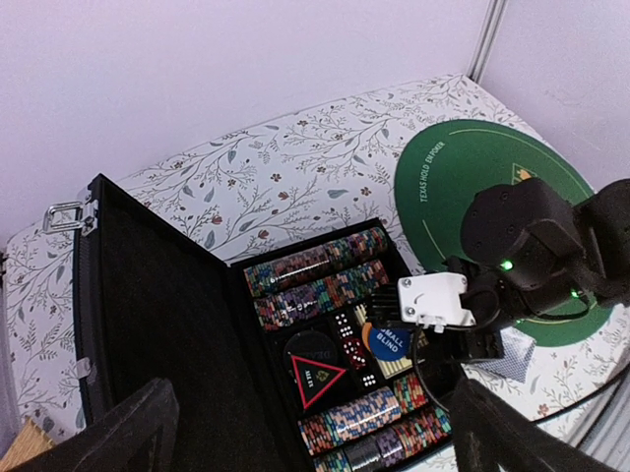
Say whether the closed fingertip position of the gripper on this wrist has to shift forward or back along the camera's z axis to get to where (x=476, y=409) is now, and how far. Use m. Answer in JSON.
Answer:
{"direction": "back", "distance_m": 0.019}

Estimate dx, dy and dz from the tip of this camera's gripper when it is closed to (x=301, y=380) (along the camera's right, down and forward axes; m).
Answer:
(-0.011, 0.106, 0.240)

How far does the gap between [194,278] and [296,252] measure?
0.135m

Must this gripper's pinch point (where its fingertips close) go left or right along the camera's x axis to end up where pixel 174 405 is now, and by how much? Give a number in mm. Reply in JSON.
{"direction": "left", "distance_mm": 45}

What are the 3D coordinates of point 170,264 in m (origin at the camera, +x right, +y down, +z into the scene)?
(-0.131, 0.030, 0.292)

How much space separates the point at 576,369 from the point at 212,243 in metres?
0.558

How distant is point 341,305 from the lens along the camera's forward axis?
380 millimetres

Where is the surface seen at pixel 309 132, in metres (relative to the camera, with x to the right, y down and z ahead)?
(-0.004, -0.180, 0.588)

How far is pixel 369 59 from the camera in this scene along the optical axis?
60.6cm

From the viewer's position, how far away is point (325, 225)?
0.476 meters

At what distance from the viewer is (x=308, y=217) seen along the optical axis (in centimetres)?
48.2

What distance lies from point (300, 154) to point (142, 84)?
0.282 metres

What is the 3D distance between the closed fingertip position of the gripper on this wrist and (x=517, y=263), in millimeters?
158

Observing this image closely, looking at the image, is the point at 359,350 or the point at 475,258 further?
the point at 359,350

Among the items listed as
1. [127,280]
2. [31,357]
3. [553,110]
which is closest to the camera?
[127,280]

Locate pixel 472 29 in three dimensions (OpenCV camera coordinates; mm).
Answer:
(397, -498, 659)

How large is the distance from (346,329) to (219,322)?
0.467 ft

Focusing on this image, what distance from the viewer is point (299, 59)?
533 millimetres

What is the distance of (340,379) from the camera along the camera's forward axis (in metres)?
0.340

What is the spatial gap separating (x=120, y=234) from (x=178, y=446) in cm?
16.1

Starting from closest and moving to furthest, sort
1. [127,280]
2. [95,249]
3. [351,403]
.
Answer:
[95,249]
[127,280]
[351,403]

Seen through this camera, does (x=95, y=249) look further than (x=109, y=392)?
Yes

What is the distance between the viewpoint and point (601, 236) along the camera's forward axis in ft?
0.588

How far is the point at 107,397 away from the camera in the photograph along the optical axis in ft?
0.464

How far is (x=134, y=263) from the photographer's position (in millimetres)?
234

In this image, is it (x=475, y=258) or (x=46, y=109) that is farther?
(x=46, y=109)

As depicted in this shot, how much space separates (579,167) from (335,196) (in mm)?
618
